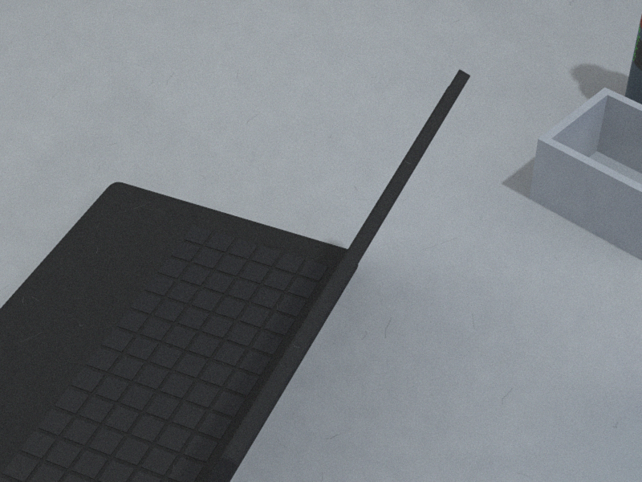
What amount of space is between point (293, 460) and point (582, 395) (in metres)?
0.196

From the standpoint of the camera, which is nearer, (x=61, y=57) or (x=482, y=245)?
(x=482, y=245)

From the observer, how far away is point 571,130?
0.876m

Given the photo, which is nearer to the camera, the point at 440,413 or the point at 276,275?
the point at 440,413

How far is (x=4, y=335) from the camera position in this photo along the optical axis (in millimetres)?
782

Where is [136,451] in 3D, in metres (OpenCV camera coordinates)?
(-0.115, 0.131, 0.709)

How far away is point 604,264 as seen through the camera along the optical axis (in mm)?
841

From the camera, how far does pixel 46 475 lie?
696 mm

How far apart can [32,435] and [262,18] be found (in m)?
0.517

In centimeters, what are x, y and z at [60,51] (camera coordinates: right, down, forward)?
(-24.2, -17.6, 105.6)

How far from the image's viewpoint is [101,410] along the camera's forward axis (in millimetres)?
732

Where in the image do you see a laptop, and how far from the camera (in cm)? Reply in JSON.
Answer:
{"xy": [167, 334], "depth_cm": 78.1}

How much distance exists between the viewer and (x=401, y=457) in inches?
28.27

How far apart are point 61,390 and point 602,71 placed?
0.561 m

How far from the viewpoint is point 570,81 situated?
1009mm

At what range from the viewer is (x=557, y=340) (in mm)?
788

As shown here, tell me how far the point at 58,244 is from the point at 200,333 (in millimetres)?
144

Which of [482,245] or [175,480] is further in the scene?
[482,245]
